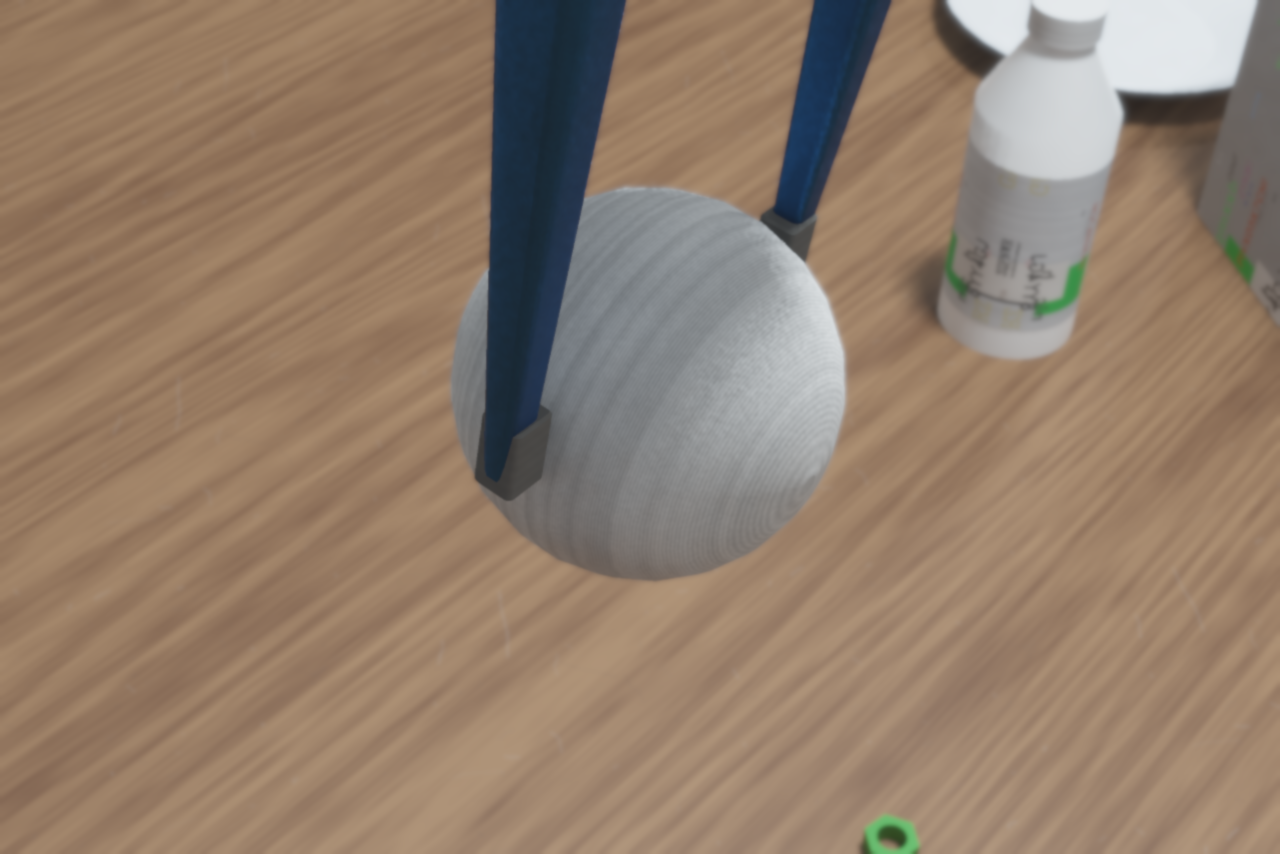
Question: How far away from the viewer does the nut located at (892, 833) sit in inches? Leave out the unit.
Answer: 25.0

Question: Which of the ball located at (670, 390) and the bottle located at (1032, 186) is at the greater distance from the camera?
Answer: bottle

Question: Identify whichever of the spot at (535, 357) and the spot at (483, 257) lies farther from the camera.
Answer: spot at (483, 257)

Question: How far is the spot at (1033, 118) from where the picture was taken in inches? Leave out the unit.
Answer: 29.9

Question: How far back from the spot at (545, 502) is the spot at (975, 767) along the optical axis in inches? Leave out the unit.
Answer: 14.0

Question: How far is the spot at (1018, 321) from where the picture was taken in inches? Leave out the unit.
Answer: 32.2

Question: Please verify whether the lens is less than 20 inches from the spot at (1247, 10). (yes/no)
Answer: no

